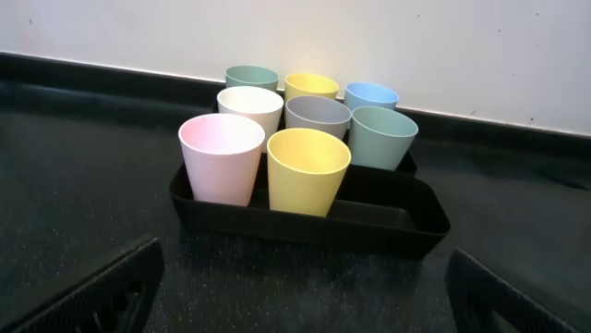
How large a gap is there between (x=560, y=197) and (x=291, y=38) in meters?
0.473

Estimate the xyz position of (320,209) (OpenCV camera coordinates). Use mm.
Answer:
(30, 41, 289)

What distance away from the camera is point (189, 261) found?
0.864 ft

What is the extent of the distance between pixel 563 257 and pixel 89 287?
1.491 feet

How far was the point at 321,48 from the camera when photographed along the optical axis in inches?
18.63

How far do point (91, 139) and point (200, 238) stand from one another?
243mm

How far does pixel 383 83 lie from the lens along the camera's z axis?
1.641 feet

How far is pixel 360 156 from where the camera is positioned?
367 millimetres

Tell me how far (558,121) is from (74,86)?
842mm

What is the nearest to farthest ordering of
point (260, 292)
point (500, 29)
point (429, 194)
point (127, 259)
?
1. point (127, 259)
2. point (260, 292)
3. point (429, 194)
4. point (500, 29)

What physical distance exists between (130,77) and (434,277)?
0.533 meters

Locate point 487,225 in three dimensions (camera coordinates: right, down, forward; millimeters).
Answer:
(244, 72, 367)

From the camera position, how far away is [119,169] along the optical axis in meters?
0.357

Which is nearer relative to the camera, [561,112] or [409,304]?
[409,304]

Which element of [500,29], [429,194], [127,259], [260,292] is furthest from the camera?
[500,29]

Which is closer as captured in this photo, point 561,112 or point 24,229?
point 24,229

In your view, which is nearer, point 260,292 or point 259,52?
point 260,292

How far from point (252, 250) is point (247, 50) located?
1.107ft

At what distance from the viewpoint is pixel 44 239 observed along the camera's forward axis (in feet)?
0.859

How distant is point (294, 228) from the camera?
0.281m

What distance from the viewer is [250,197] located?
0.340 m

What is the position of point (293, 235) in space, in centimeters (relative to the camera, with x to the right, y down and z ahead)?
(0.3, 6.5, 28.7)

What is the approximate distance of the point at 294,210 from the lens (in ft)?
0.933
